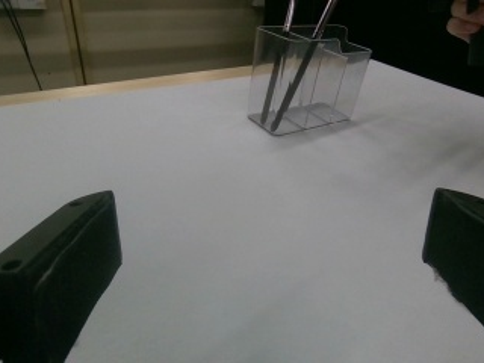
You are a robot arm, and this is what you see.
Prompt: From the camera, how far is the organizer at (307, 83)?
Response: Roughly 0.336 metres from the viewpoint.

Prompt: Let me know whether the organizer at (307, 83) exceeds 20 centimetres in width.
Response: No.

